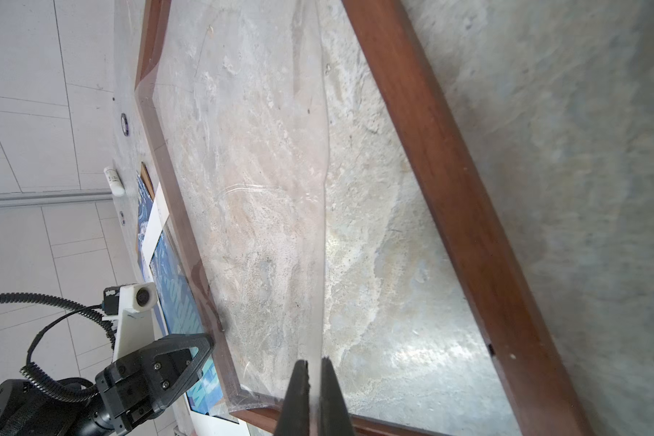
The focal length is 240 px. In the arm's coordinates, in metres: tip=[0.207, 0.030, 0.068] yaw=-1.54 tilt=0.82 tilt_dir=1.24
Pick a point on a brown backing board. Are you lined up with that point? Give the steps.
Brown backing board: pixel (544, 400)
Going straight down, the gripper lands at: (390, 314)
Error right in the image ≈ 0.065 m
Error up in the image ≈ -0.004 m
Image right, in the arm's axes = (cos(yaw), sin(yaw)) = (cos(-1.54), sin(-1.54)) = (0.031, -1.000)
Image up, in the arm's axes = (-sin(yaw), cos(yaw)) = (1.000, 0.031)
Move = error right * image right + error up * image up = 0.065 * (0.031, -1.000) + (-0.004) * (1.000, 0.031) = (-0.002, -0.065) m
Goal = tip + move = (0.207, 0.030) + (-0.002, -0.065) = (0.205, -0.035) m
Distance to move = sqrt((-0.002)^2 + (-0.065)^2) = 0.065 m
Lined up (within 0.02 m)? 0.065 >= 0.02, so no
